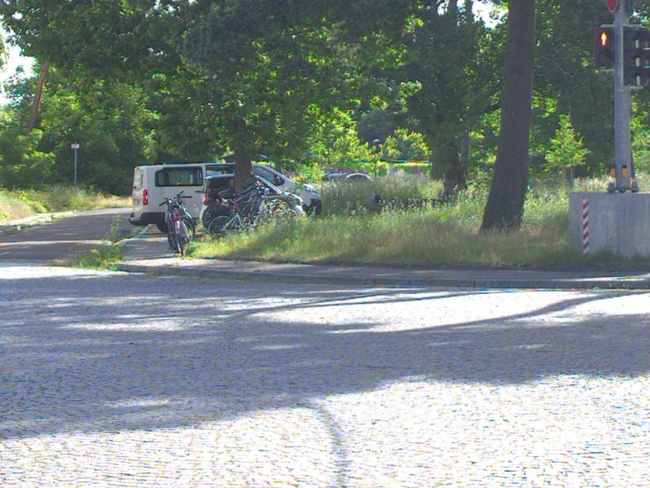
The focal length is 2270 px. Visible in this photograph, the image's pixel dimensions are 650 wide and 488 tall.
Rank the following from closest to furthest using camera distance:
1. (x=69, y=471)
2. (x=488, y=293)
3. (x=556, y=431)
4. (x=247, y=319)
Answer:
1. (x=69, y=471)
2. (x=556, y=431)
3. (x=247, y=319)
4. (x=488, y=293)

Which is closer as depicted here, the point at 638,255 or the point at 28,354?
the point at 28,354

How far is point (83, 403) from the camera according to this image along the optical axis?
14810 millimetres

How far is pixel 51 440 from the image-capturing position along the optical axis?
42.0 ft

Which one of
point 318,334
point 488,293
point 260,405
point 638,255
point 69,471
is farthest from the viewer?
point 638,255

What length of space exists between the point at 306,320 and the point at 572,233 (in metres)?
17.2

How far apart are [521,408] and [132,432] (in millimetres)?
2792

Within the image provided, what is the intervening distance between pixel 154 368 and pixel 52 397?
7.66ft

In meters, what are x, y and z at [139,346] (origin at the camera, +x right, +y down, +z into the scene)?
(-1.62, 0.88, 19.80)

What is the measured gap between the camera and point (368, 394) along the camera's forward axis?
1541 cm

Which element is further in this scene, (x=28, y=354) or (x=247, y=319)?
(x=247, y=319)

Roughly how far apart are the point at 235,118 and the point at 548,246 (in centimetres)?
1917

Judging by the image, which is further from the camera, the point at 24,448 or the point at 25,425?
the point at 25,425

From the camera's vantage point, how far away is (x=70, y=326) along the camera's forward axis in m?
22.4

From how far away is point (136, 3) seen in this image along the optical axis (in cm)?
5240

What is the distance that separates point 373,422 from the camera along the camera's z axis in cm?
1367

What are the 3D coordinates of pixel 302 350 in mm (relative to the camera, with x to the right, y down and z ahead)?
(-195, 892, 19126)

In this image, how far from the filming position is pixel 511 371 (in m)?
17.2

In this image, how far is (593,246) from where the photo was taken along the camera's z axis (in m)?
32.8

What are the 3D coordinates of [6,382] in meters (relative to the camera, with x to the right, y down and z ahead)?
(-2.30, 0.99, 16.40)

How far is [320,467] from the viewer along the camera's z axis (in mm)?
11707

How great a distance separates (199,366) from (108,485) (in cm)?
663

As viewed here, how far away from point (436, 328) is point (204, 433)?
892cm
